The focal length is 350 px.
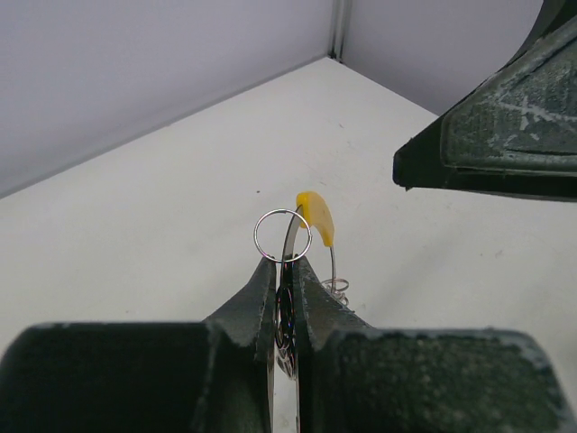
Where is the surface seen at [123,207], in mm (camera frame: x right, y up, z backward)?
(-242, 18, -513)

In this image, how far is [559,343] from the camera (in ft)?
1.289

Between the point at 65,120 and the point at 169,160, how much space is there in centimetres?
16.6

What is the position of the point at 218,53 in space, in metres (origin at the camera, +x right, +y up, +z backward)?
(-0.130, 0.309, -0.653)

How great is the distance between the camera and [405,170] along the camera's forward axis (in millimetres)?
130

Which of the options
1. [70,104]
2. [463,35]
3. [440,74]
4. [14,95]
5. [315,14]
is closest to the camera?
[14,95]

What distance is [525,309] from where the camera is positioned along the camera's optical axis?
41.7 cm

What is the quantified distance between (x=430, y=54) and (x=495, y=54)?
0.120 metres

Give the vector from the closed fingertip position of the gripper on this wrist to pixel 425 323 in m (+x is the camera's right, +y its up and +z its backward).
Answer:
(0.157, -0.101, -0.257)

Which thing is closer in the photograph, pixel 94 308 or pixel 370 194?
pixel 94 308

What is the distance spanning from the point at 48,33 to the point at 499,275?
2.204ft

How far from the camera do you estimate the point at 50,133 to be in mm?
543

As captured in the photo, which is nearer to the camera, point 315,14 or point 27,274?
point 27,274

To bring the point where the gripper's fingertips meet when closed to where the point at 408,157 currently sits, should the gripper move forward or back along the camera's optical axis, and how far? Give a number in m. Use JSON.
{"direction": "back", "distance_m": 0.021}

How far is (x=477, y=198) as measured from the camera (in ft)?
1.739

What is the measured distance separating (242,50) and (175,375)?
741mm

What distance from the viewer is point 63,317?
40.7cm

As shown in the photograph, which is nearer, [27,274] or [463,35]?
[27,274]

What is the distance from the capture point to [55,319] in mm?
405

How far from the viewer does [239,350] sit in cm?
4.2

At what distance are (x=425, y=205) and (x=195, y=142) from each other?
1.276ft

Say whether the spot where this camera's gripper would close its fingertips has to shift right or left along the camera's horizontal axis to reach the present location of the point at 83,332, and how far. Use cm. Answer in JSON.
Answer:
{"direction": "left", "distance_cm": 2.0}

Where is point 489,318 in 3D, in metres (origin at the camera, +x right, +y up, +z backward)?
(0.236, -0.116, -0.411)

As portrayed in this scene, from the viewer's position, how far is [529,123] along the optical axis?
0.086 meters

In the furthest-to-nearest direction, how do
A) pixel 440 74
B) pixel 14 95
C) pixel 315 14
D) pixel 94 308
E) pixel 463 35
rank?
pixel 315 14
pixel 440 74
pixel 463 35
pixel 14 95
pixel 94 308

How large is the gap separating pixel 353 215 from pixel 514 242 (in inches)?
8.70

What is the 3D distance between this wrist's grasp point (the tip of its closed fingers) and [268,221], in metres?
0.352
